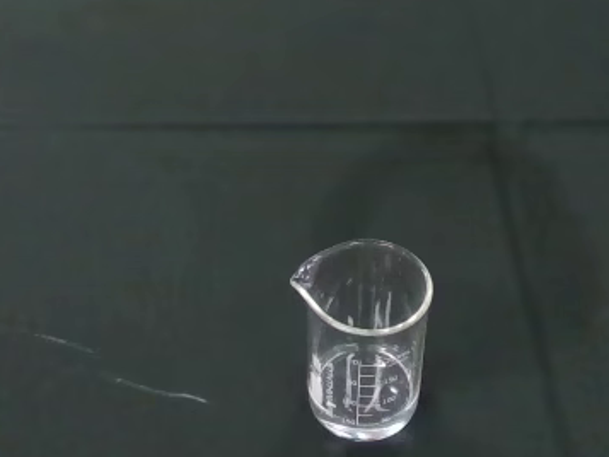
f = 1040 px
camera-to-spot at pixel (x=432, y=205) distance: 73.7 cm.
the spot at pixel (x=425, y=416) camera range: 60.7 cm.
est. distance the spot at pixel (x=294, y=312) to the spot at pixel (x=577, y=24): 42.3 cm.
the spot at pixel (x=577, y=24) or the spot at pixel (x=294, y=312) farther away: The spot at pixel (x=577, y=24).
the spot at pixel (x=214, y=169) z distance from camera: 76.8 cm.
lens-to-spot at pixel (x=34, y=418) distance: 60.9 cm.
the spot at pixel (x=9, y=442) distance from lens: 59.8 cm.
